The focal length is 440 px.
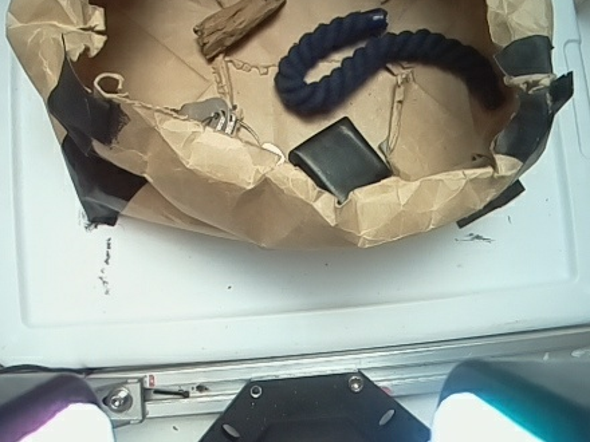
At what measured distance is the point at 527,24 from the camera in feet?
0.676

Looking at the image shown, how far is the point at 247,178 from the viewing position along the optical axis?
7.26 inches

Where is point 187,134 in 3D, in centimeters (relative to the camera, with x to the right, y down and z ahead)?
(-4.5, -3.7, 18.5)

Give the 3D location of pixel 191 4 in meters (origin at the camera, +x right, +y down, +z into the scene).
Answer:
(-0.071, -0.150, 0.303)

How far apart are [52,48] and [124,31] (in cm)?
12.5

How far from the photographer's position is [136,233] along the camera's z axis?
0.942 ft

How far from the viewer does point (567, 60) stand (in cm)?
32.0

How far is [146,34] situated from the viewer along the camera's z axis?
298 millimetres

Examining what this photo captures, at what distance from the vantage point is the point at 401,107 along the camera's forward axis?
0.300 metres

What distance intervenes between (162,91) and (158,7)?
61 millimetres

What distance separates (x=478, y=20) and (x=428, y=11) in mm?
32

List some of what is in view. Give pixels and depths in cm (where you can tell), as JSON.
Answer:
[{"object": "wood chip", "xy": [239, 22], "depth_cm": 29.7}, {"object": "basket", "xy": [252, 204]}]

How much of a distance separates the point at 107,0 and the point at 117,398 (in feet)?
0.891

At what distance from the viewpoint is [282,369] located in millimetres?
285

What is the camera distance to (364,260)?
0.296 metres
